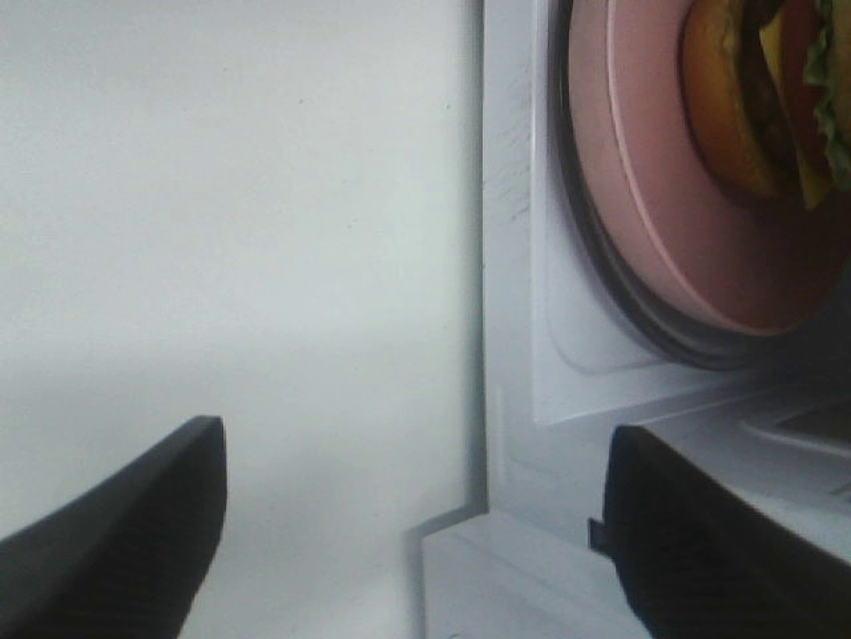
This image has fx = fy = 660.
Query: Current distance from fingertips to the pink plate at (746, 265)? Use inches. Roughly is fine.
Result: 9 in
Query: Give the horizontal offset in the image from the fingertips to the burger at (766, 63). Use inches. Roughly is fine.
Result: right 5 in
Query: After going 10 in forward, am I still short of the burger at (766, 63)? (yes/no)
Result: no
